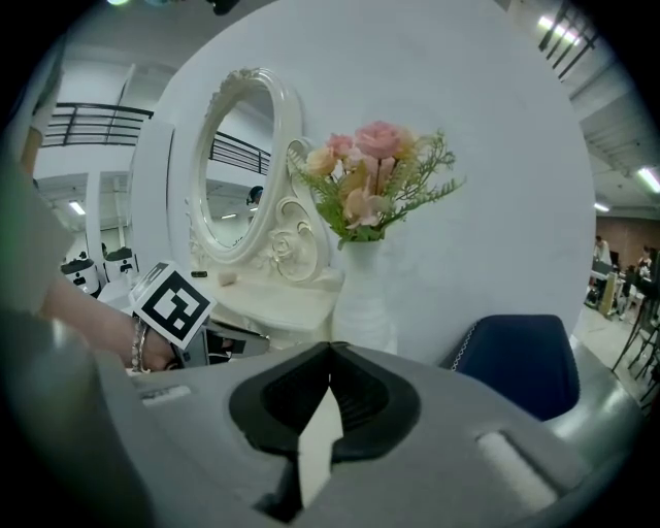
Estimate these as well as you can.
[request] Guess how far the point at (322, 207) is from the lens. Measure in cm.
[reply] 20.6
[request] Tell me how much more distant the point at (393, 316) is than the point at (352, 142). Measure in cm.
[reply] 16.1
[request] Is the camera more than 30 centimetres away from the point at (394, 187)?
[reply] Nope
[request] please estimate depth for the point at (414, 330)
Measure in cm.
[reply] 29.8
[request] Depth to the point at (324, 190), please. Measure in cm.
[reply] 17.9
[request] Work out how far the point at (253, 343) is from the camera's viewpoint. Measure in cm.
[reply] 19.3
